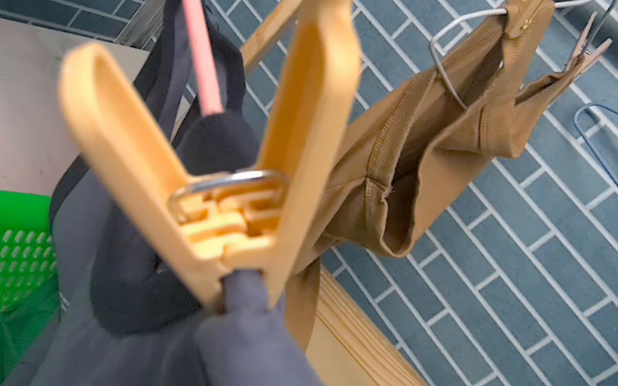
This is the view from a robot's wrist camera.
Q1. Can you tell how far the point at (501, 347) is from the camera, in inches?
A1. 28.0 in

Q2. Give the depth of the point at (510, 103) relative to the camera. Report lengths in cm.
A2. 42.9 cm

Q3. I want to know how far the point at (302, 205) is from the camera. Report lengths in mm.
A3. 87 mm

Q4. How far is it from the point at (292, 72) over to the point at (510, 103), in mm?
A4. 385 mm

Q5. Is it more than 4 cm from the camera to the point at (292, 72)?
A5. yes

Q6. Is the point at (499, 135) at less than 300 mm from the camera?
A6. no

